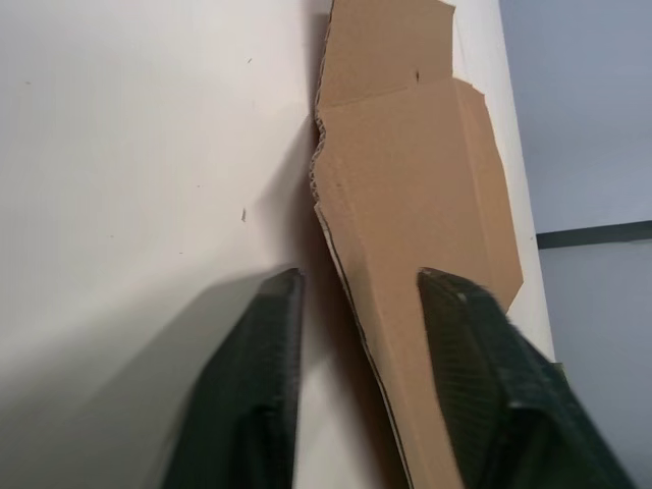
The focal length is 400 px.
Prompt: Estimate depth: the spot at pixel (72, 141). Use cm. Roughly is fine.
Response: The camera is 7 centimetres from the spot at pixel (72, 141).

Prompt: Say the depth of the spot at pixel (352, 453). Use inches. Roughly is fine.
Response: It's about 5 inches away.

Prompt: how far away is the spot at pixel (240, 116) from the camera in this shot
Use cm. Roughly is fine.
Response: About 10 centimetres.

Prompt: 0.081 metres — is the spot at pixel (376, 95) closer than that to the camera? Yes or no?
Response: No

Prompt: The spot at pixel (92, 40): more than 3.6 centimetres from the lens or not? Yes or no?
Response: Yes

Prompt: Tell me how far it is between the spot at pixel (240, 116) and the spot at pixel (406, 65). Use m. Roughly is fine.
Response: Straight line: 0.13 metres.

